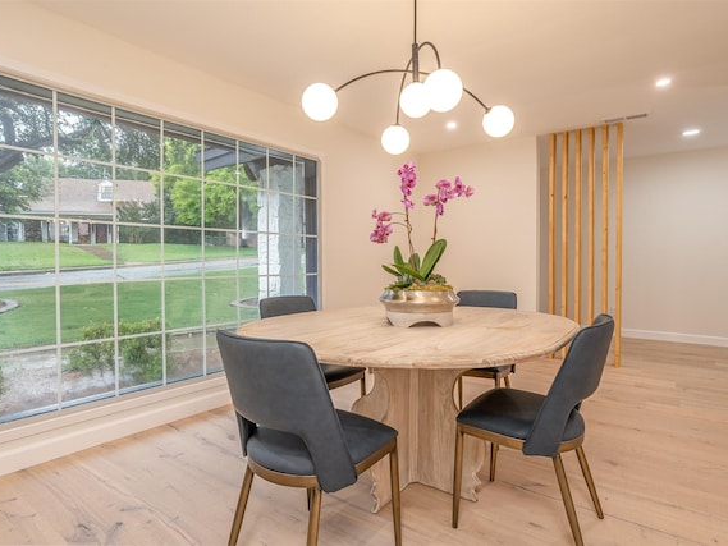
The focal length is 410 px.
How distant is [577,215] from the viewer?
4.21 meters

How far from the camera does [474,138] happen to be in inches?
173

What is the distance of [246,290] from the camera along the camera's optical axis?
327 cm

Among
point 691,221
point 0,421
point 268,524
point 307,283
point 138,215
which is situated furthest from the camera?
point 691,221

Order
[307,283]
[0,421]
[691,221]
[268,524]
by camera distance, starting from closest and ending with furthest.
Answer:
[268,524]
[0,421]
[307,283]
[691,221]

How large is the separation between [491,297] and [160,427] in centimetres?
237

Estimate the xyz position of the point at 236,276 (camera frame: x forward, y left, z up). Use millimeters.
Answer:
(3187, 990, -30)

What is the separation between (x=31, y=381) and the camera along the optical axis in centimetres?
222

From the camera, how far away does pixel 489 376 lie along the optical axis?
7.68 ft

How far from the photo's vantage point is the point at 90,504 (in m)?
1.78

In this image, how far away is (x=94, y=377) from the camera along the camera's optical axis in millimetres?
2471

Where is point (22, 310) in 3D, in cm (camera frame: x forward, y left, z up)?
(218, 179, -20)

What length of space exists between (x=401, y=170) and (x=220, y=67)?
1.79 m

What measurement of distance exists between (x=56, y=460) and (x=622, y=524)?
8.87ft

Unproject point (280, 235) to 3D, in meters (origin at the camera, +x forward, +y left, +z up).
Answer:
(3.52, 0.71, 0.32)

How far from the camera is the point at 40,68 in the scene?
2.14 m

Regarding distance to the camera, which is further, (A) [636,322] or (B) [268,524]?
(A) [636,322]

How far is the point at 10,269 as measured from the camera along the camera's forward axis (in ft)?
6.98

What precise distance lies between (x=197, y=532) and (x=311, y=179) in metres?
2.88

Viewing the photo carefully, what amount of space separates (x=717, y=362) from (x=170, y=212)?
5178mm

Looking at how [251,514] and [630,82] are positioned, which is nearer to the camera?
[251,514]

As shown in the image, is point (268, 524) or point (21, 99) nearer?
point (268, 524)

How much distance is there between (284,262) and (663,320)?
4.77 m
